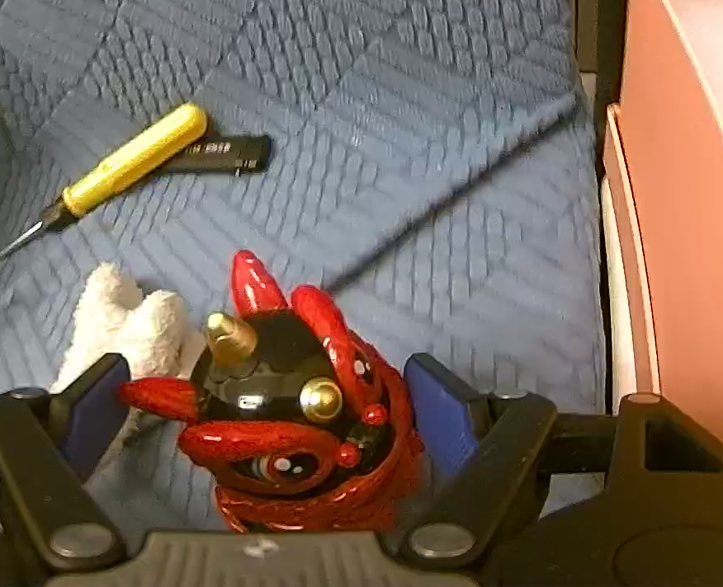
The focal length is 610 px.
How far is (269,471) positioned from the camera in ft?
0.380

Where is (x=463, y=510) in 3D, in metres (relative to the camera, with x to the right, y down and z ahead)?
(0.013, 0.026, 0.069)

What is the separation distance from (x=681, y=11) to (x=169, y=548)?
0.217 m

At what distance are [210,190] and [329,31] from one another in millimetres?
101

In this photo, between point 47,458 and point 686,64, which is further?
point 686,64

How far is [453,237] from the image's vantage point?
0.252 m

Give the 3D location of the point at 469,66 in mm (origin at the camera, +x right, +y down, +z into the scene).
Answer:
(50, -99, 253)

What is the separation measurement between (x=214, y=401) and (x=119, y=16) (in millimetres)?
237

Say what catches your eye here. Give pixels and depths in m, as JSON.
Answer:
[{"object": "black cap", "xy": [222, 154], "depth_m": 0.296}, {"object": "yellow knife", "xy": [123, 171], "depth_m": 0.295}, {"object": "pink box", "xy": [684, 171], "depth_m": 0.158}]

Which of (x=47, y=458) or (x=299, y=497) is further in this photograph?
(x=299, y=497)

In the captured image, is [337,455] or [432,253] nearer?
[337,455]

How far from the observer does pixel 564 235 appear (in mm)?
243

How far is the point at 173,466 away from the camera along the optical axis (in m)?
0.221

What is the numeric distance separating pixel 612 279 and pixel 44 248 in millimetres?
287

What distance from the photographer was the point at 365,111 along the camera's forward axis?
0.919ft

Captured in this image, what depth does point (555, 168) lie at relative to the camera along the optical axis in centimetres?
25.6

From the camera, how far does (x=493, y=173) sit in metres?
0.261

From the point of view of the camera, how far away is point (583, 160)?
257 mm
